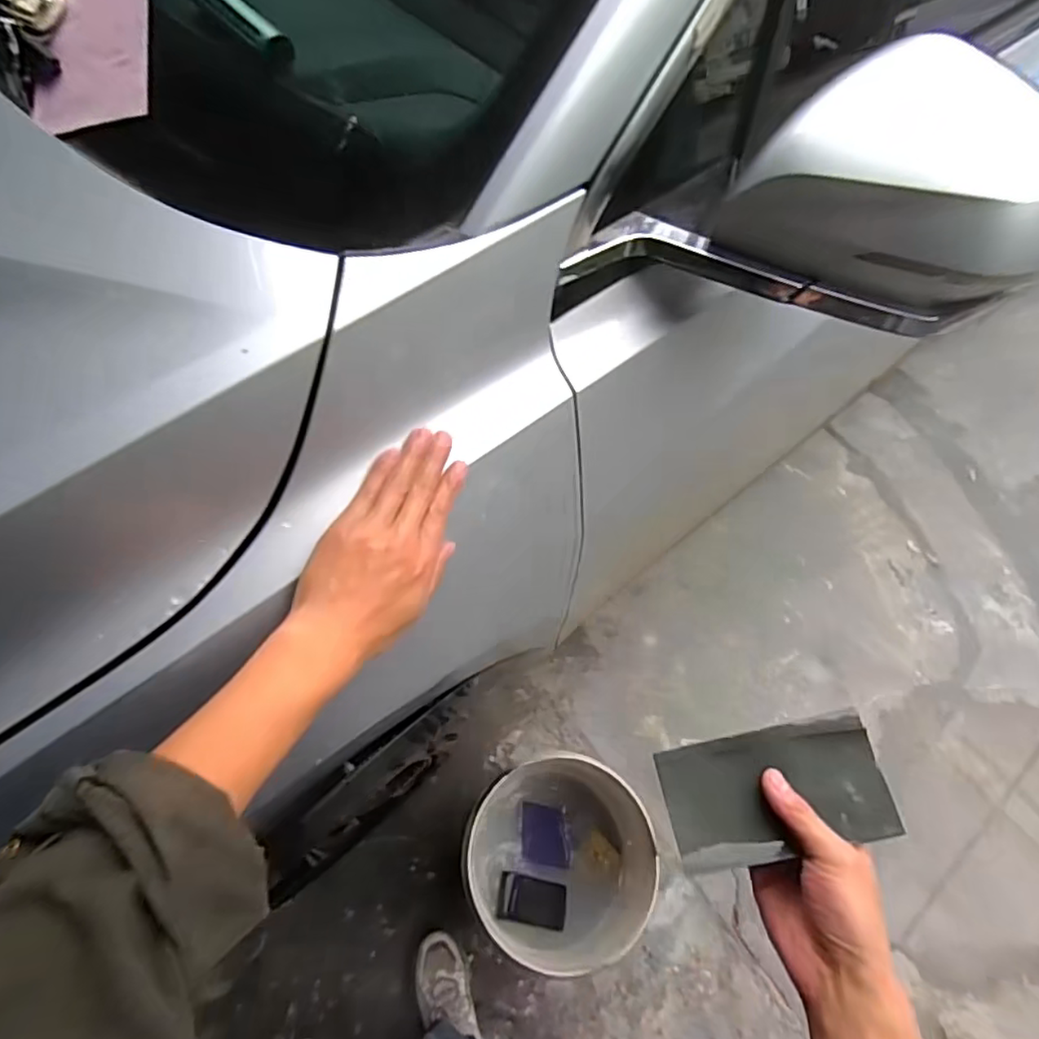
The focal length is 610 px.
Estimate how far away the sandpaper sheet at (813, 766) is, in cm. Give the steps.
Edge pixels: (669, 821), (883, 773)
Real size ≈ 14.7 cm
Size in pixels = √((883 - 669)² + (821 - 773)²) = 219 px
Depth = focal length × real size / size in pixels = 610 × 14.7 / 219 = 40.9 cm
